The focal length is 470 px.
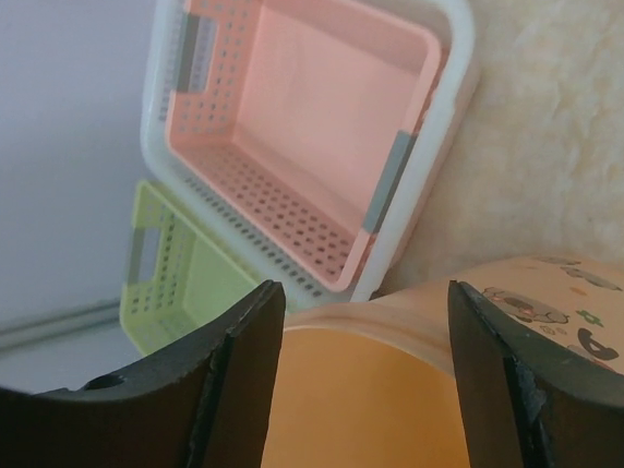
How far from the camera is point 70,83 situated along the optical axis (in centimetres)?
53.0

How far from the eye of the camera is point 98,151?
0.591 meters

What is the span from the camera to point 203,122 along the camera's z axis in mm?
549

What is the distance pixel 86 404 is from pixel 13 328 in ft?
2.293

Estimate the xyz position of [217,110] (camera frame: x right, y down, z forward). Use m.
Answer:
(-0.106, -0.141, 0.552)

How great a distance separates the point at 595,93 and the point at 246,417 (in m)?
0.323

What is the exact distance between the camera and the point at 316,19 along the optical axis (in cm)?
46.5

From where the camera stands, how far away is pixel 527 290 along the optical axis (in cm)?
22.1

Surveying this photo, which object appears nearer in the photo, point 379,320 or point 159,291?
point 379,320

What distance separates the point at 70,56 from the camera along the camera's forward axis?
516 millimetres

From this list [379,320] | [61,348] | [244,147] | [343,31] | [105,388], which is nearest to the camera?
[105,388]

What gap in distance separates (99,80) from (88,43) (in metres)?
0.041

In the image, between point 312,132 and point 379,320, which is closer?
point 379,320

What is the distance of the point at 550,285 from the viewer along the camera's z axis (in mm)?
233

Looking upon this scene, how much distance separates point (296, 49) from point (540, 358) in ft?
1.527

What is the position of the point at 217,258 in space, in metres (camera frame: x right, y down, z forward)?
(-0.114, 0.029, 0.595)

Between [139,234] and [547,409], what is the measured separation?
0.551m

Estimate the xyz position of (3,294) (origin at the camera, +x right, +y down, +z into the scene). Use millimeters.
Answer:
(-371, 73, 612)

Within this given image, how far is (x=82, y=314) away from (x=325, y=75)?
48.7cm

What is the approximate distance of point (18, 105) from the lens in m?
0.511

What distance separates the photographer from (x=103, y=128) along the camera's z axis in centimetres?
57.9

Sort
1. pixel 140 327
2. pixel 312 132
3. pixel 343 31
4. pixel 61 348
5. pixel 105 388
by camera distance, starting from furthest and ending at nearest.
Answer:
pixel 61 348
pixel 140 327
pixel 312 132
pixel 343 31
pixel 105 388

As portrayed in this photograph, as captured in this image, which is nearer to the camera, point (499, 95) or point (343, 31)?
point (499, 95)
